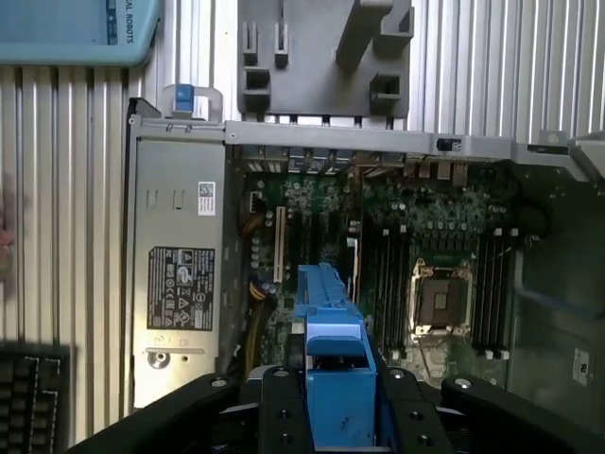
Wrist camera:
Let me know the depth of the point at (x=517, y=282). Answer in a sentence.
Relative to the camera, the point at (x=517, y=282) sits at a depth of 45.0 cm.
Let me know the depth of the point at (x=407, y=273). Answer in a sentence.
Relative to the camera, the point at (x=407, y=273) sits at a depth of 44.4 cm.
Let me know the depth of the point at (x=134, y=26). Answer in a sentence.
Relative to the camera, the point at (x=134, y=26) sits at a depth of 40.0 cm.
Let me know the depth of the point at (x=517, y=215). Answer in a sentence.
Relative to the camera, the point at (x=517, y=215) sits at a depth of 44.6 cm.
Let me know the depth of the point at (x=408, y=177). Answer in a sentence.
Relative to the camera, the point at (x=408, y=177) sits at a depth of 43.3 cm.
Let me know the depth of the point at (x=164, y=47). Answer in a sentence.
Relative to the camera, the point at (x=164, y=47) sits at a depth of 43.1 cm.
